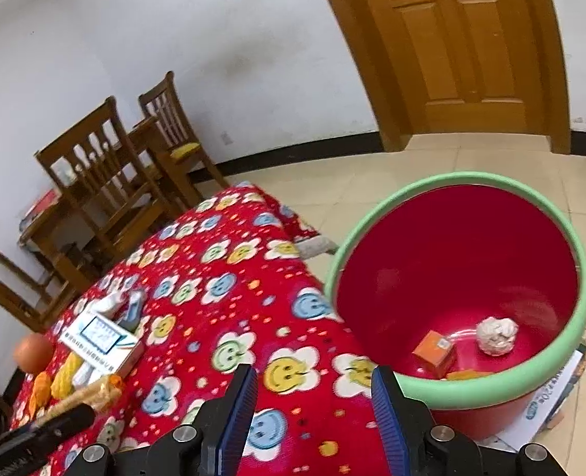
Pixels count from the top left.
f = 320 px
Prompt: Which is closer: the point at (x=133, y=183), the paper ball @ (x=495, y=335)?
Response: The paper ball @ (x=495, y=335) is the nearer one.

Prompt: What depth would a depth sensor at the camera report for the orange carton @ (x=433, y=353)?
Response: Roughly 0.377 m.

Prompt: Is the point at (x=306, y=172) less than 4 m from the camera? Reply YES or NO.
Response: YES

Prompt: Give the depth of the point at (x=51, y=321) relative to the camera.
Response: The camera is 1.107 m from the point at (x=51, y=321).

Prompt: How far back from the lens is the point at (x=386, y=99)?
Response: The camera is 1.492 m from the point at (x=386, y=99).

Prompt: How far off is the point at (x=269, y=197) from whoever took this picture?
Response: Maybe 0.550 m.

Prompt: How much further away from here is the point at (x=414, y=134) than the point at (x=512, y=426)?
Response: Just about 1.411 m.

